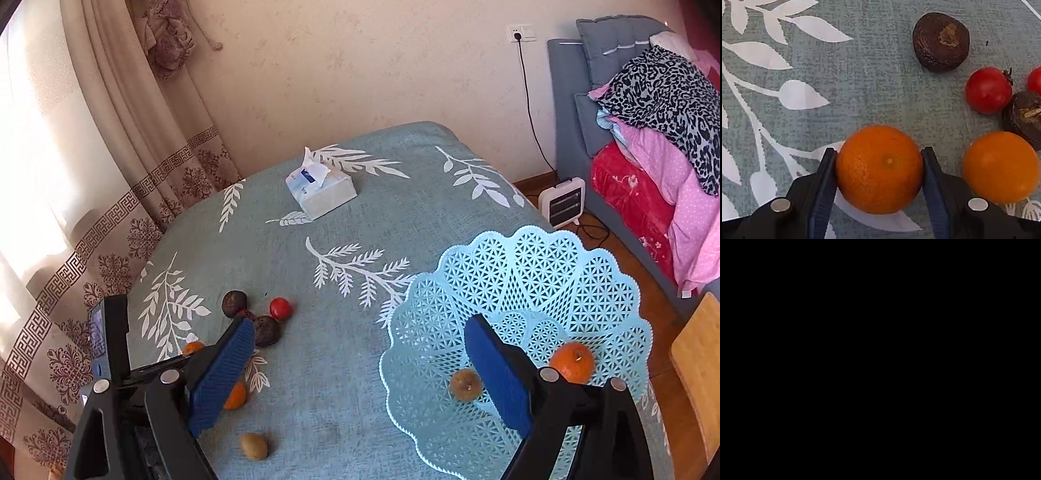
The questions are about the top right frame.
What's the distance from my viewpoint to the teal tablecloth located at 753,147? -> around 12.3cm
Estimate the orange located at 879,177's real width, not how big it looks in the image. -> around 3.6cm
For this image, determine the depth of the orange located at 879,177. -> around 9.9cm
